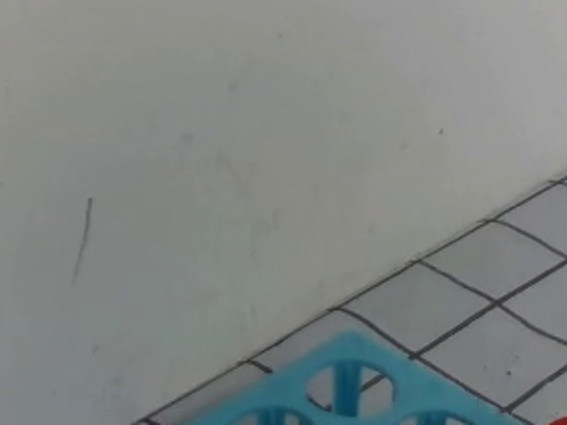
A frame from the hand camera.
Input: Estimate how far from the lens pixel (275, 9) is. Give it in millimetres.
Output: 392 millimetres
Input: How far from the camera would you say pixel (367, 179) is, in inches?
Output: 18.2 inches
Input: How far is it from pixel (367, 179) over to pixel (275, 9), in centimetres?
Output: 9.4 centimetres
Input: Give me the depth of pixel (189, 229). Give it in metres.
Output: 0.403 metres
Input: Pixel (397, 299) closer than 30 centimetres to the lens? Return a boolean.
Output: false
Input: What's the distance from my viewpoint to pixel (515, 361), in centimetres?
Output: 44.1 centimetres
